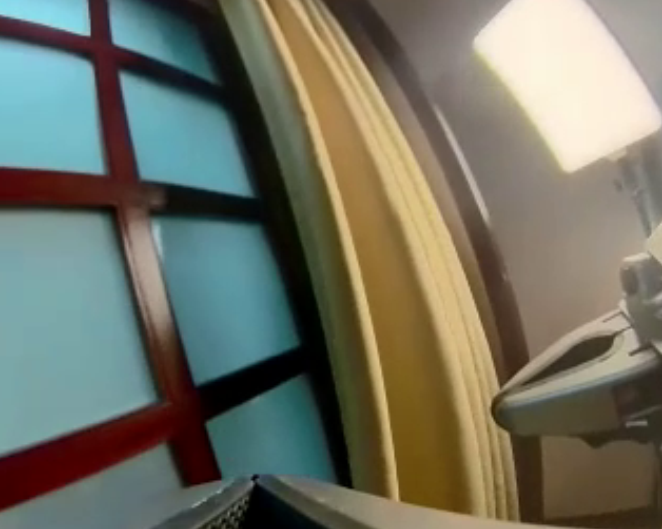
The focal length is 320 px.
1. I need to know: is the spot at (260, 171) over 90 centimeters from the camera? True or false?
False
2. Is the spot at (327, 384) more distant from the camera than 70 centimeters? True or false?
False
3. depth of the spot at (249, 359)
~40.6 centimeters
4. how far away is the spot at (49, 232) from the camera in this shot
~23.4 centimeters
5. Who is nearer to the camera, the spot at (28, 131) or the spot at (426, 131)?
The spot at (28, 131)
